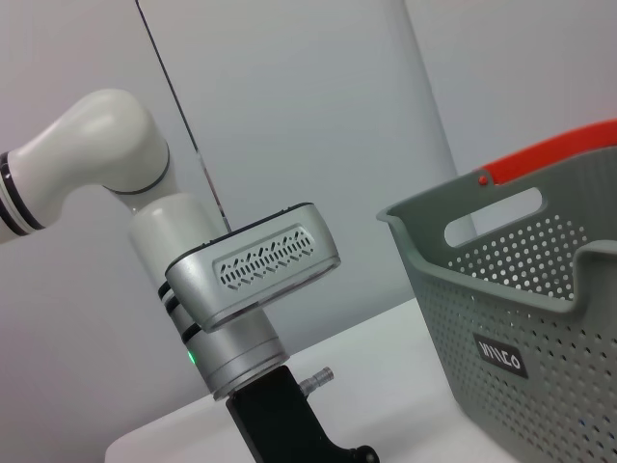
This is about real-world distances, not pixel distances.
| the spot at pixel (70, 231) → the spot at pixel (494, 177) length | 51.7 centimeters |
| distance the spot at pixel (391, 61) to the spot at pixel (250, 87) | 20.6 centimeters |
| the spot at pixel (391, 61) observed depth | 83.7 centimeters |
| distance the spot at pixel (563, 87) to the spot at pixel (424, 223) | 23.4 centimeters |
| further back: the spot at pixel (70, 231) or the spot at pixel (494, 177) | The spot at pixel (70, 231) |
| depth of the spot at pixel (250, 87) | 81.0 centimeters |
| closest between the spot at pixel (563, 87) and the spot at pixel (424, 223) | The spot at pixel (424, 223) |
